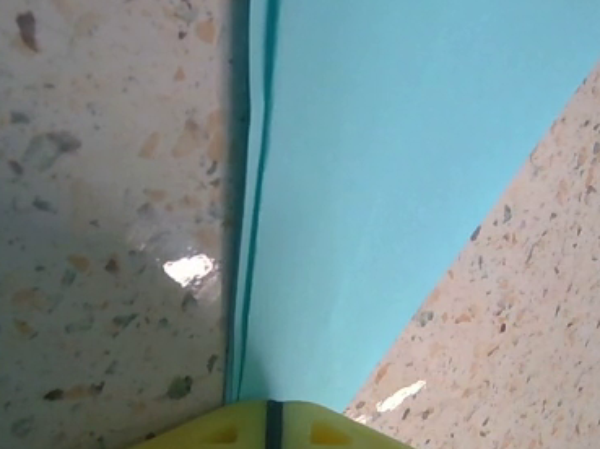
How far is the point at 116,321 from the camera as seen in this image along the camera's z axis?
0.075 metres

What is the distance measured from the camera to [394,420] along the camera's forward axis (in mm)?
118

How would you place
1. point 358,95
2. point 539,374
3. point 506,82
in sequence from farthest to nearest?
point 539,374 > point 506,82 > point 358,95

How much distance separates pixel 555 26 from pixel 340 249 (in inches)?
2.48

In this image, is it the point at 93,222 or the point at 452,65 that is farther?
the point at 452,65

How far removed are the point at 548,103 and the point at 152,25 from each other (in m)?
0.085

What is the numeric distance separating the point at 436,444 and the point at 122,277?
8.3 cm

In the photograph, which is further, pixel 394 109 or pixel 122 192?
pixel 394 109

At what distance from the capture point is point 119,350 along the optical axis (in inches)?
3.01

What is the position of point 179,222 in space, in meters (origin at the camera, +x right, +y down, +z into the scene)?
(-0.015, 0.000, 0.077)

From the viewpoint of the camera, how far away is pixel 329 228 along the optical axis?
0.093 meters

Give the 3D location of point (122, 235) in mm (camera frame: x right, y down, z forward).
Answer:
(-21, 1, 72)

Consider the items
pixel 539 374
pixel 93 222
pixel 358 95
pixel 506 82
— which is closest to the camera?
pixel 93 222

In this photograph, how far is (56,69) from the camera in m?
0.062

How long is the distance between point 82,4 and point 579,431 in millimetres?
171

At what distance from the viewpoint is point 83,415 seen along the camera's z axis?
76 millimetres

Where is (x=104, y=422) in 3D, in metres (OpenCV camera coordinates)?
(-0.024, 0.024, 0.078)

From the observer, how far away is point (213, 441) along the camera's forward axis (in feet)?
0.256

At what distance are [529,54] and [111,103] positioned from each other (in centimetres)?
8.1

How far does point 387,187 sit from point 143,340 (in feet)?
0.145

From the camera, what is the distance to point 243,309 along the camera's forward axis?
0.087 meters

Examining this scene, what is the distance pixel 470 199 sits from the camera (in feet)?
0.379

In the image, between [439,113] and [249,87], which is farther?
[439,113]
